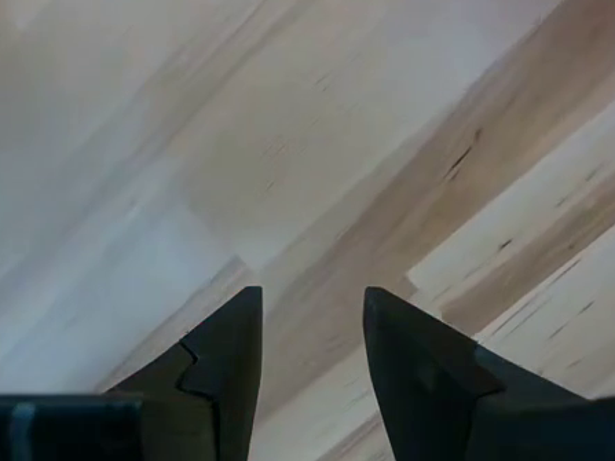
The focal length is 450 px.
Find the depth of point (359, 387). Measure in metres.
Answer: 0.204 m
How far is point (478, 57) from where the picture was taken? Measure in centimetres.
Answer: 17.7 cm
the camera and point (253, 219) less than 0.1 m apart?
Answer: No
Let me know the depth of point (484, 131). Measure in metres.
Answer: 0.184 m
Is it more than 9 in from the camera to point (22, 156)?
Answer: No
